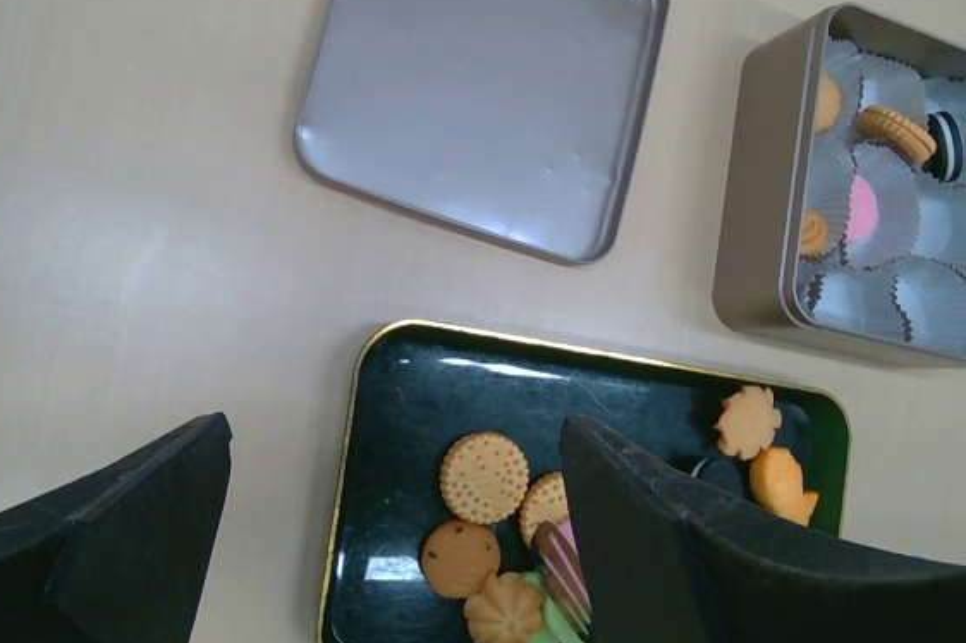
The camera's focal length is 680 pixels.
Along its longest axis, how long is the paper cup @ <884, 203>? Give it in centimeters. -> 7.4cm
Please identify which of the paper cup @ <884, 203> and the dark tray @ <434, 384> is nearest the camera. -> The dark tray
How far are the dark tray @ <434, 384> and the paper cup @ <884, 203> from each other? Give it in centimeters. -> 31.5cm
